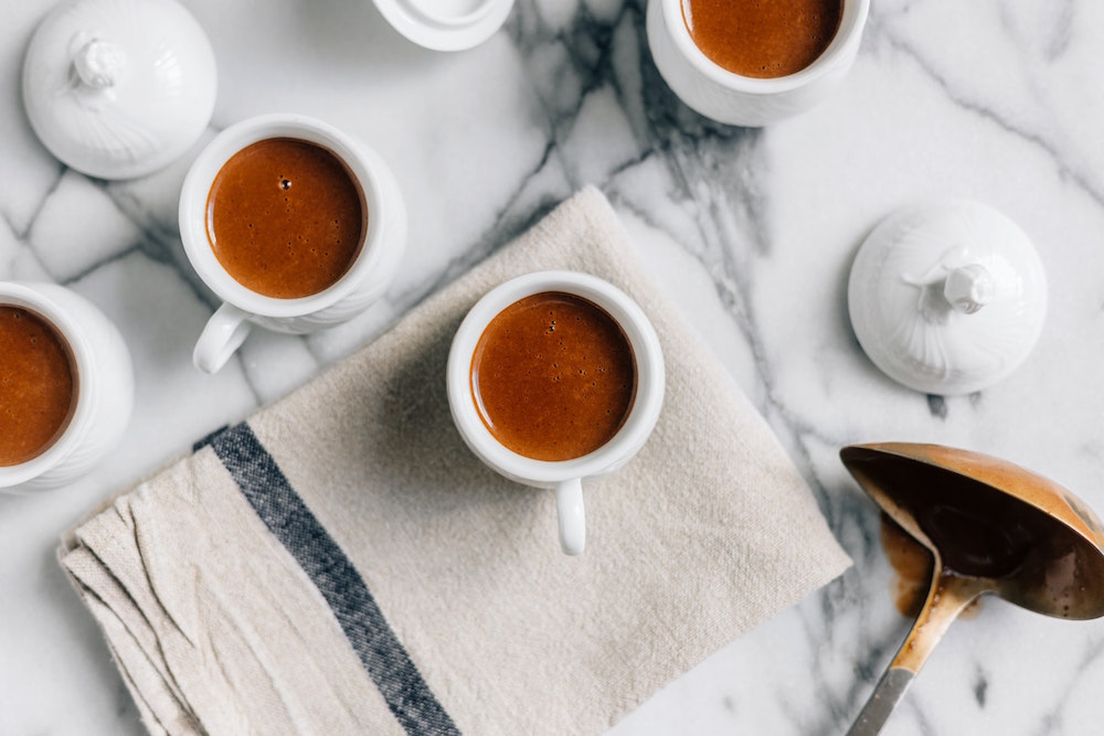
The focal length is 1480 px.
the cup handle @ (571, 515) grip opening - 0.8 centimeters
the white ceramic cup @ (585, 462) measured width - 6.0 centimeters
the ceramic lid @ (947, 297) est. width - 5.9 centimeters
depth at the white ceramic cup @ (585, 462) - 41.1 centimeters
